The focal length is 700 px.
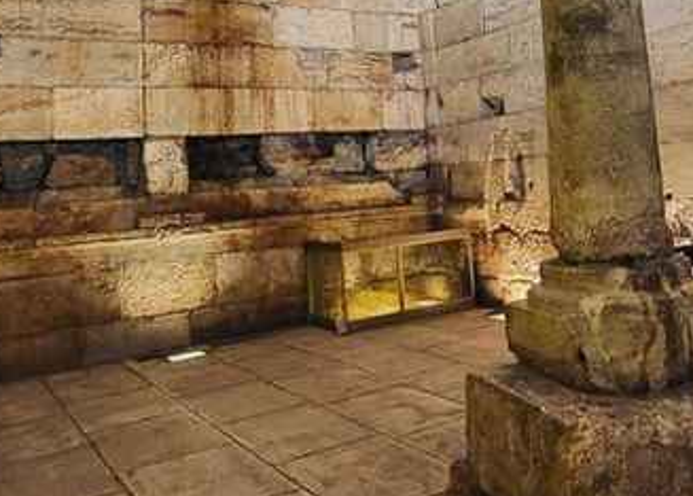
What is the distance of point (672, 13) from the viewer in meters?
4.07

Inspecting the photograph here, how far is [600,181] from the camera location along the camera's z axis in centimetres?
200

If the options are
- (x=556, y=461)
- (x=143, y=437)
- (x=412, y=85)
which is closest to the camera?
(x=556, y=461)

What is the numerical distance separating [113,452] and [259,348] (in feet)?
6.08

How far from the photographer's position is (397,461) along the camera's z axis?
3180mm

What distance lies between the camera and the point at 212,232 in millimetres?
5697

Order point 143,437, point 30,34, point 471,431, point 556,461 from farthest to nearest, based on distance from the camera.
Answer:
point 30,34
point 143,437
point 471,431
point 556,461

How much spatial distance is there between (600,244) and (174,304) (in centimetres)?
418

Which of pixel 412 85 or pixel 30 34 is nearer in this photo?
pixel 30 34

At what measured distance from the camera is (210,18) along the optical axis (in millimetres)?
5805

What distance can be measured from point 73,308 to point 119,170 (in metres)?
1.07

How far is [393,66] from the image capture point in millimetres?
6540

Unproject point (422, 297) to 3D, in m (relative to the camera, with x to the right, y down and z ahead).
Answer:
(0.70, 0.39, 6.23)

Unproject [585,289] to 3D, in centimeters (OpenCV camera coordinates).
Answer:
(68, 11, 197)

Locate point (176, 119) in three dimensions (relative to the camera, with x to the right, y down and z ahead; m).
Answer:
(-1.33, -1.07, 5.78)

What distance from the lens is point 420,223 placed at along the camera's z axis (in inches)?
255

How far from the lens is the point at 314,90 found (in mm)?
6234

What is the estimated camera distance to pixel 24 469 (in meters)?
3.57

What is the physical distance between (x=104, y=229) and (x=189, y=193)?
2.20ft

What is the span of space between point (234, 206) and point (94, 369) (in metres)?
1.56

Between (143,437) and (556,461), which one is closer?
(556,461)

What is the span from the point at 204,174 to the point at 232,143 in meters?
0.35
